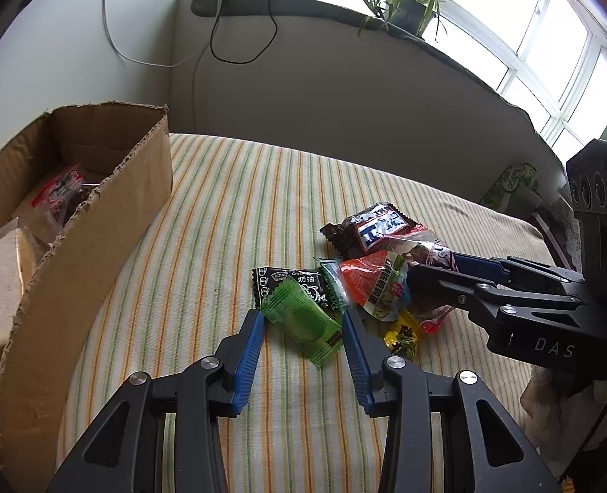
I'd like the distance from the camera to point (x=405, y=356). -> 12.1 centimeters
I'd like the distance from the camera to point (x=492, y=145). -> 57.6 centimeters
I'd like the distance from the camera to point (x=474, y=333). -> 15.4 centimeters
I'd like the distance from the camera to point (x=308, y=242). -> 16.4 centimeters
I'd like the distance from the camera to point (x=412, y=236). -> 15.9 centimeters
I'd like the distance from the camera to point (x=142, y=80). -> 33.0 centimeters
